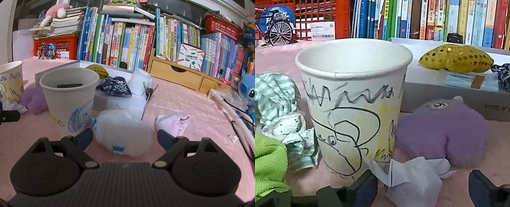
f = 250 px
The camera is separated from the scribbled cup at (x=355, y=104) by 13.7 centimetres.
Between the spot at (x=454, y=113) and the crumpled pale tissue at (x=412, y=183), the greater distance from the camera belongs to the spot at (x=454, y=113).
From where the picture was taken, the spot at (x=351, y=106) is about 13.8 centimetres away.
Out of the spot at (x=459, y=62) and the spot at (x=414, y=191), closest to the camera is the spot at (x=414, y=191).
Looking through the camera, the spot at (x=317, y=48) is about 17.4 centimetres away.
